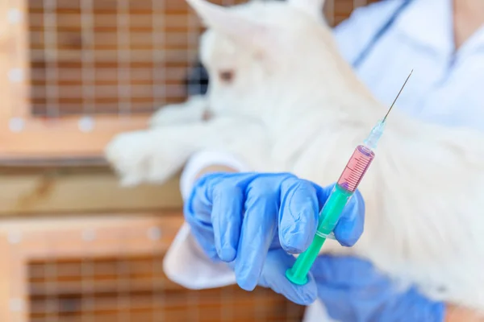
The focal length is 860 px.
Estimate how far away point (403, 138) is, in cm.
67.6
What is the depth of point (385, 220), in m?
0.67
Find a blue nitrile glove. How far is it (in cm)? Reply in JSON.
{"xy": [264, 226], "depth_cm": 52.3}
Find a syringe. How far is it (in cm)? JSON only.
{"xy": [339, 199], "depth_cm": 50.7}
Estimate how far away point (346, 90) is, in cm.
69.5
